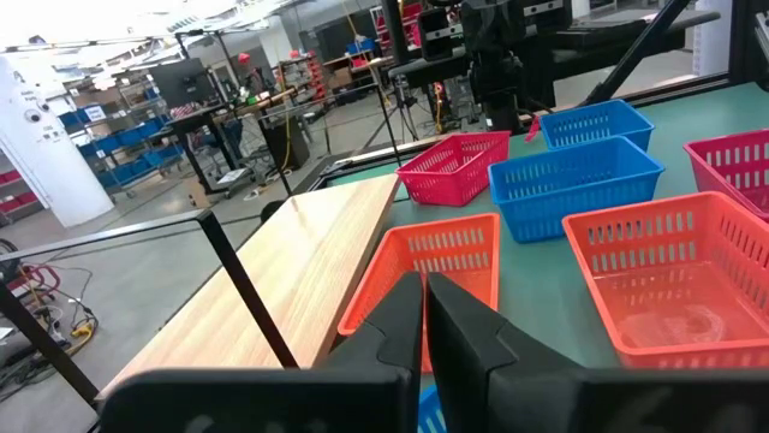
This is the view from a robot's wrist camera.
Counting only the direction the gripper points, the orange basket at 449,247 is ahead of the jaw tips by 11.6 inches.
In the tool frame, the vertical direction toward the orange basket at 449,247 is down.
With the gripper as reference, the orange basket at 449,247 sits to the right.
